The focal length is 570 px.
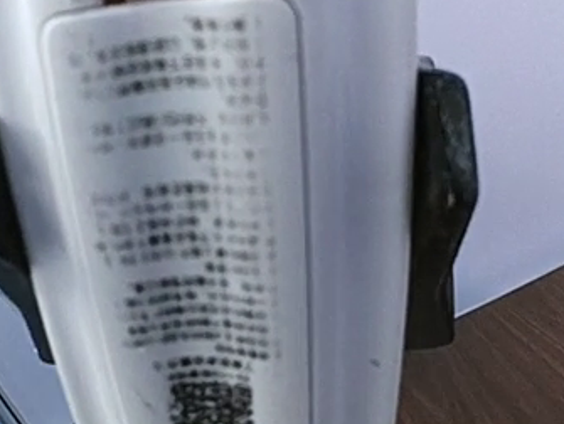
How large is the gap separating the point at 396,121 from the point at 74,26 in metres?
0.037

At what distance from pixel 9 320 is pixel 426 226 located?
2.501 feet

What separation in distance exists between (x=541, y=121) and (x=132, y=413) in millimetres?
808

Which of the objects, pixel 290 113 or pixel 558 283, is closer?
pixel 290 113

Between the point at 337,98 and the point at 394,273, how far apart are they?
25 millimetres

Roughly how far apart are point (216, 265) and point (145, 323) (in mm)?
11

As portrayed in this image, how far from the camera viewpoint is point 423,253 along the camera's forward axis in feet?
0.243

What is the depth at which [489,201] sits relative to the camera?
0.773 meters

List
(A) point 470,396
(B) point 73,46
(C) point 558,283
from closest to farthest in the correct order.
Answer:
1. (B) point 73,46
2. (A) point 470,396
3. (C) point 558,283

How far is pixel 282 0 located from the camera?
0.051m

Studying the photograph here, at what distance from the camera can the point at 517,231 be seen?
79.6 centimetres

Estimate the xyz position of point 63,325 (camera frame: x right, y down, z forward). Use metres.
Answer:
(-0.027, 0.014, 0.067)

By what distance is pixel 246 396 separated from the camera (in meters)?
0.066

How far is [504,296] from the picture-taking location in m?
0.727

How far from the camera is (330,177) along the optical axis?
0.063 m

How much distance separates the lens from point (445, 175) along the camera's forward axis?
0.063 m

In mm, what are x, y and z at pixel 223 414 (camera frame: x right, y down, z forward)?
(-7, 25, 67)

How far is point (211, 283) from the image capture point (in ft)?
0.197

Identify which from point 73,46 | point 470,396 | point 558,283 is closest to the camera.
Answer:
point 73,46

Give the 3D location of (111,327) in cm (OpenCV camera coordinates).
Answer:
(-1.9, 1.3, 6.2)

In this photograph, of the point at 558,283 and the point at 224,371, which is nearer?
the point at 224,371

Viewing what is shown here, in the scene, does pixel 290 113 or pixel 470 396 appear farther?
pixel 470 396
